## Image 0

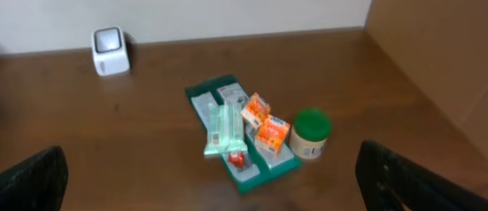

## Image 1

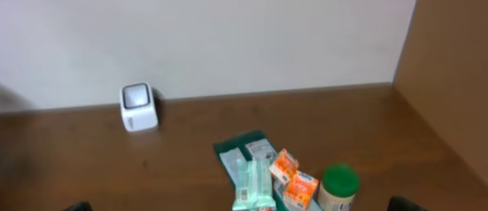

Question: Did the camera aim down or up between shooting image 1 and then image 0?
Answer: down

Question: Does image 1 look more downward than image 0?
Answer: no

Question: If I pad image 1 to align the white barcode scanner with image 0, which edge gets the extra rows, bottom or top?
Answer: bottom

